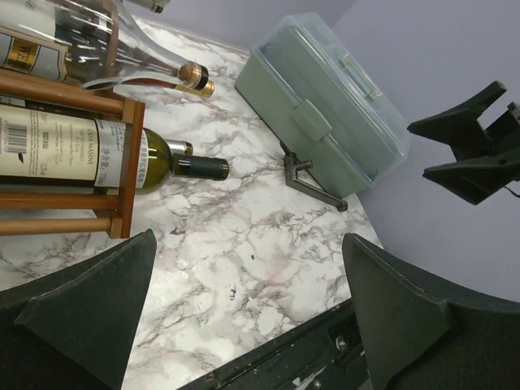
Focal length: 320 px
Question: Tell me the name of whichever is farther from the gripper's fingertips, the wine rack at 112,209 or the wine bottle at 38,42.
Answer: The wine bottle.

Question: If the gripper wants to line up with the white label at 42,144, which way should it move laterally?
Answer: Left.

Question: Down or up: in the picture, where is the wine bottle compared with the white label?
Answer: Up.

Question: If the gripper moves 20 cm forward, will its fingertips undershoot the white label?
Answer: No.

